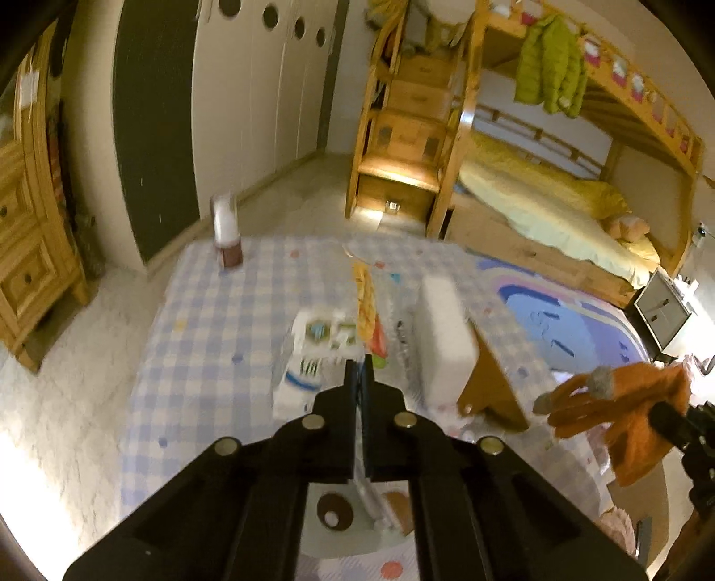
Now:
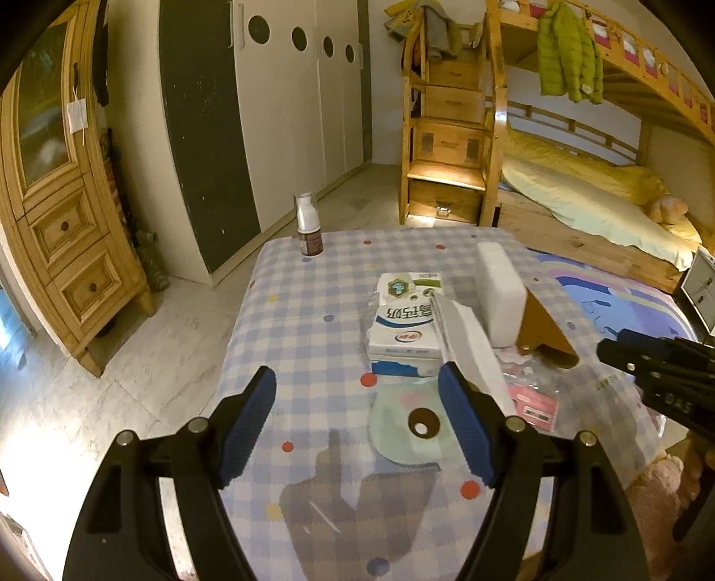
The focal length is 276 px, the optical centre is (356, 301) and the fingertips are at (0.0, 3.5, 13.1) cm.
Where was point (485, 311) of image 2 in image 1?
[423, 363]
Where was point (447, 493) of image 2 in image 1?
[367, 573]
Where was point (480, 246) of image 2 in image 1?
[427, 282]
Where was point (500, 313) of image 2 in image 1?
[443, 376]
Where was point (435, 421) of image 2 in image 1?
[348, 512]
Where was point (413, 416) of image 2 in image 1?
[323, 502]
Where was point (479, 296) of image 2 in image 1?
[418, 338]
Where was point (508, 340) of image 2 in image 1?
[448, 398]
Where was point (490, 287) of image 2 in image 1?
[435, 347]
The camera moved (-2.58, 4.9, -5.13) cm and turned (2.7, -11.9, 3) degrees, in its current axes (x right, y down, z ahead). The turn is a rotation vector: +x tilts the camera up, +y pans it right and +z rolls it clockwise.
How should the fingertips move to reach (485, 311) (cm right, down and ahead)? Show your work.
In image 1: (423, 363)
Lens distortion: small
Corrected for the turn = (423, 363) rotated by (-2.7, 11.9, -3) degrees = (493, 377)
Shift in y = 377 − 311 = 66 px
Pixels from centre = 377 − 301 = 76 px
Depth = (focal length × move down − pixels from centre × move ahead) / shift = (276 × 4.9 − 76 × (-5.13)) / 66 = (1352.4 − (-389.88)) / 66 = 1742.28 / 66 = 26.4 cm
Right of the camera ≈ 13.3 cm
Down from the camera ≈ 0.9 cm
Offset = (right, down, depth) − fingertips = (13.3, 0.9, 26.4) − (0.0, 3.5, 13.1) = (13.3, -2.6, 13.3) cm
Between the fingers? no
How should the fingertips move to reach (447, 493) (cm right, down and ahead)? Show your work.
In image 1: (367, 573)
Lens distortion: too large to triangulate
Depth ≈ 15.3 cm
Right of the camera ≈ 6.4 cm
Down from the camera ≈ 13.5 cm
Offset = (right, down, depth) − fingertips = (6.4, 13.5, 15.3) − (0.0, 3.5, 13.1) = (6.4, 10.0, 2.2) cm
Between the fingers? no
